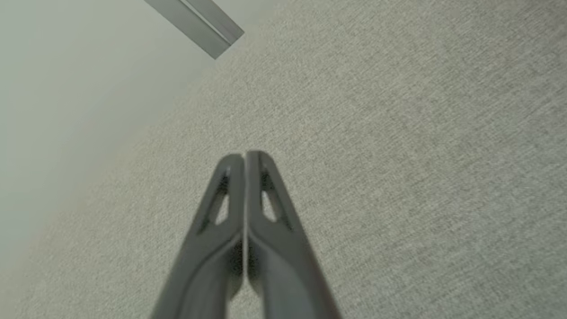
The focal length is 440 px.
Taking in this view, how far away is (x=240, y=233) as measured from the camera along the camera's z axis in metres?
0.082

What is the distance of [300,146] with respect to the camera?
27.0 cm

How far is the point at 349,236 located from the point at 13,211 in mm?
956

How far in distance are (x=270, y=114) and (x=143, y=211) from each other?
5.39 inches

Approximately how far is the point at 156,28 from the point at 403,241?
631 millimetres

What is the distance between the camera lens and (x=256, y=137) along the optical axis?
0.304 meters

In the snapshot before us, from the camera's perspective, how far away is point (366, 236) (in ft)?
0.694

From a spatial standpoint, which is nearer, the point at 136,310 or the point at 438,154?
the point at 438,154

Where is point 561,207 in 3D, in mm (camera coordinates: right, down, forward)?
(98, 17, 170)

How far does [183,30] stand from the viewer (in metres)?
0.727

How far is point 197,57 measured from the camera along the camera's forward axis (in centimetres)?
76.3

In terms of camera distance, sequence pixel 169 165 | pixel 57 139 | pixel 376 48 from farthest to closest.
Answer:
pixel 57 139, pixel 169 165, pixel 376 48

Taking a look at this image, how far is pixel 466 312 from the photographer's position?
173 mm

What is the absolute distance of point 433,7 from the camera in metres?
0.261

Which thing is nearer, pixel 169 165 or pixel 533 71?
pixel 533 71

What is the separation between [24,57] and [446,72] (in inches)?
28.27

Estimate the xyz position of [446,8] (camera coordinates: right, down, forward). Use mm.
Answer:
(90, -84, 253)

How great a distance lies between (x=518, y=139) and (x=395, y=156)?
52mm

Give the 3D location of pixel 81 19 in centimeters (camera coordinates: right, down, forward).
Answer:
(-33.0, -22.9, 67.9)

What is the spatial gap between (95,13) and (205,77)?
36.7 cm

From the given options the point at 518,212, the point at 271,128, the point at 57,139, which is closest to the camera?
the point at 518,212

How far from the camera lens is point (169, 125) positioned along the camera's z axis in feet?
1.393

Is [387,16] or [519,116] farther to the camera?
[387,16]
